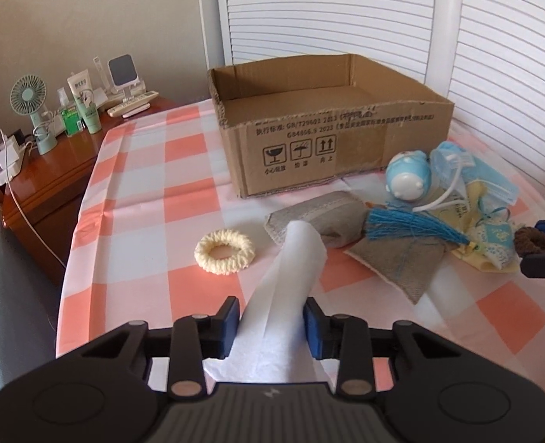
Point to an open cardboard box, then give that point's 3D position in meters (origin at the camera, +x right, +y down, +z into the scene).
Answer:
[352, 145], at (0.077, -0.073, 0.264)

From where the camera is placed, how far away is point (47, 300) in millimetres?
458

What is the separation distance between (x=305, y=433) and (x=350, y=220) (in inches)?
7.52

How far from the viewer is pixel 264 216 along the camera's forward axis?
260 millimetres

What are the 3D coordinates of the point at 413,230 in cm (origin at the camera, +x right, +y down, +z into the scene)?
(11.0, 0.6, 20.6)

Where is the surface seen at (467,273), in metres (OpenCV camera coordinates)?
(0.162, 0.042, 0.199)

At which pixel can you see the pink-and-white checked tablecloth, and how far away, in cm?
[150,215], 26.8 cm

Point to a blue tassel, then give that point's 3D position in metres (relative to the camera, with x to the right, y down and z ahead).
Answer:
(411, 226), at (0.108, 0.003, 0.208)

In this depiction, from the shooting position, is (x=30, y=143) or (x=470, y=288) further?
(x=30, y=143)

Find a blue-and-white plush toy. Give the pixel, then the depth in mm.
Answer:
[409, 178], 240 mm

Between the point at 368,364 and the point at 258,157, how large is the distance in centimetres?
20.5

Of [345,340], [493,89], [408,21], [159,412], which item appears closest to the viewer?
[159,412]

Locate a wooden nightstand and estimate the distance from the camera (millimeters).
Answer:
(49, 176), 462 millimeters

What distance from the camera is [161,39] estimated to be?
782mm

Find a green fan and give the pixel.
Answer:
(30,98)

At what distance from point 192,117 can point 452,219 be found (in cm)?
38.9

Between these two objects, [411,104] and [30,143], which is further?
[30,143]

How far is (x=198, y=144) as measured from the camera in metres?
0.364

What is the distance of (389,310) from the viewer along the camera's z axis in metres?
0.185

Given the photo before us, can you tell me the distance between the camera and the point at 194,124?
40.6cm

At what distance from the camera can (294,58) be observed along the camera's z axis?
1.371 ft

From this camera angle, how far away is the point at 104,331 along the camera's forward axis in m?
0.180

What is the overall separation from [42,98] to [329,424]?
80.5 centimetres
